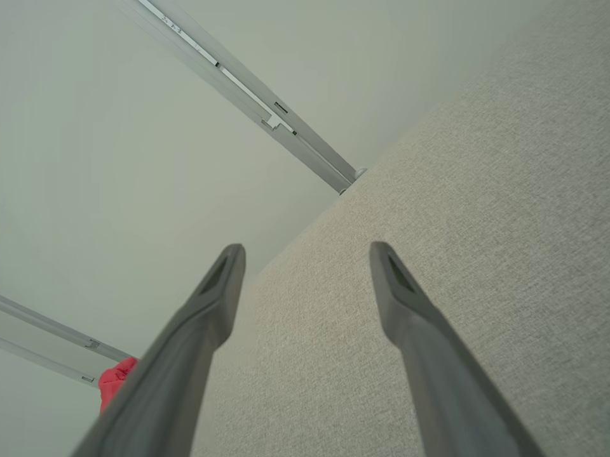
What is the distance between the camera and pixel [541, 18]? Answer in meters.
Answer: 0.36
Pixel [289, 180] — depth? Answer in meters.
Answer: 0.79
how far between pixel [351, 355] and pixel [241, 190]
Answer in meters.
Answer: 0.61
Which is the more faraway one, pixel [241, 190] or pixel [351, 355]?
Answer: pixel [241, 190]
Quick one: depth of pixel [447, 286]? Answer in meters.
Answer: 0.23
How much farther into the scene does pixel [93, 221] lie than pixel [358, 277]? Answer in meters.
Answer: 0.51
